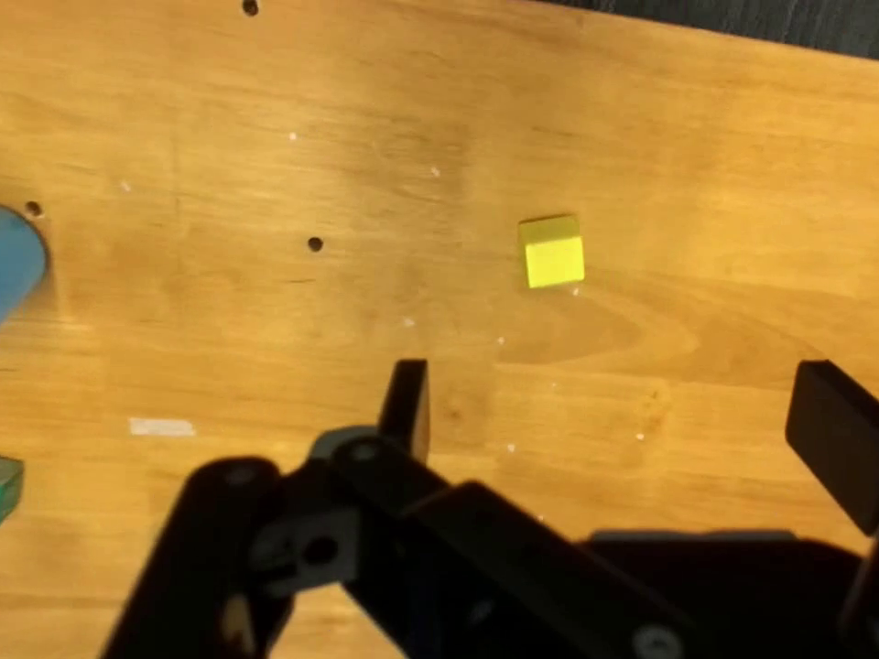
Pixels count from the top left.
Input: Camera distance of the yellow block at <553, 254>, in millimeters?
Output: About 392 millimeters from the camera.
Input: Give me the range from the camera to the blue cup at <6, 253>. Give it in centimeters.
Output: Maybe 34.5 centimeters.
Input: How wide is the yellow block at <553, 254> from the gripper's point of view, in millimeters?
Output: Close to 35 millimeters.
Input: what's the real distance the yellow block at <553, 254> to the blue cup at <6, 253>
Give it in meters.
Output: Just about 0.288 meters.
